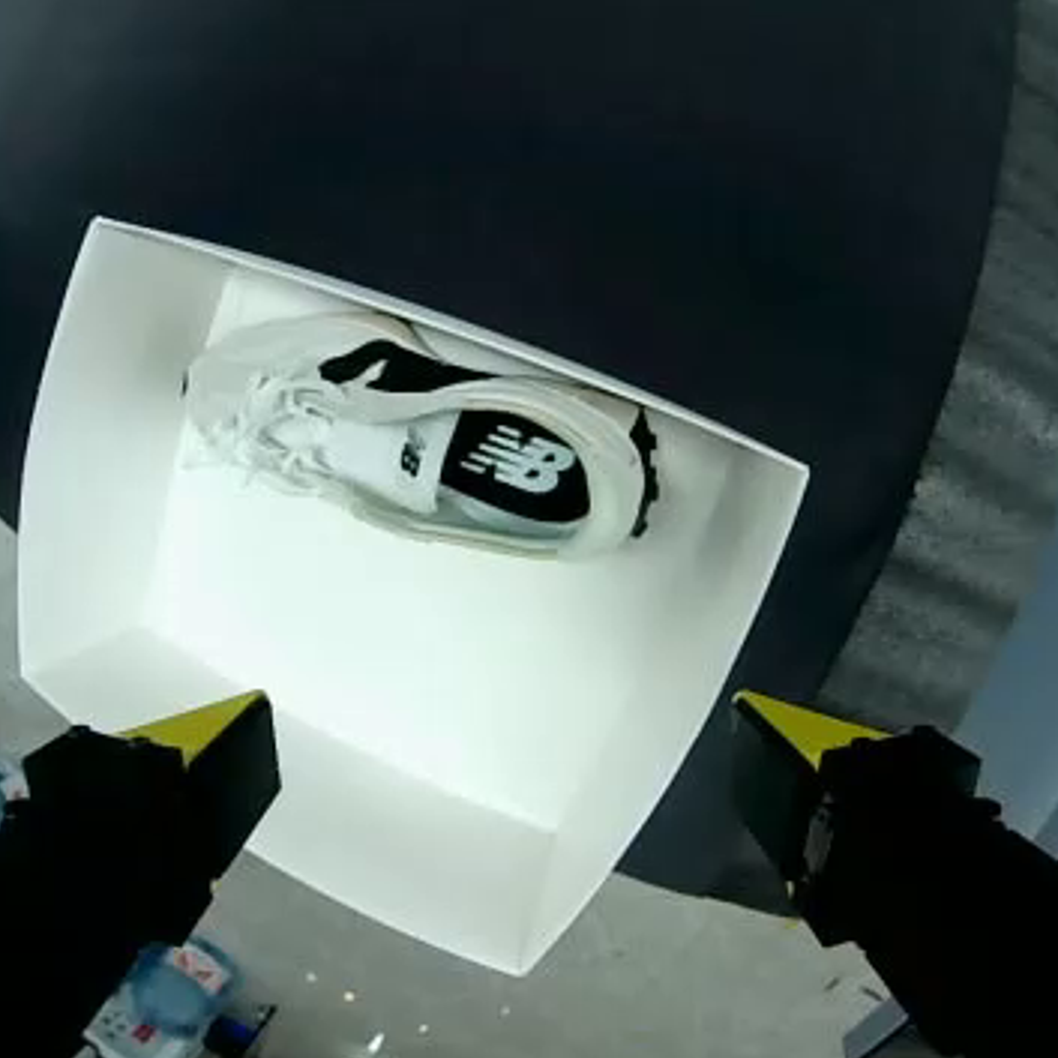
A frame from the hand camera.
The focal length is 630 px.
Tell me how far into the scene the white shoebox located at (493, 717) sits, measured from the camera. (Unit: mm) 400 mm
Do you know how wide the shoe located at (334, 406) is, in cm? 8.8 cm
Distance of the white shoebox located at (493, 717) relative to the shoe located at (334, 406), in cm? 23.0 cm
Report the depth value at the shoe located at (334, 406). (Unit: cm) 31.5 cm
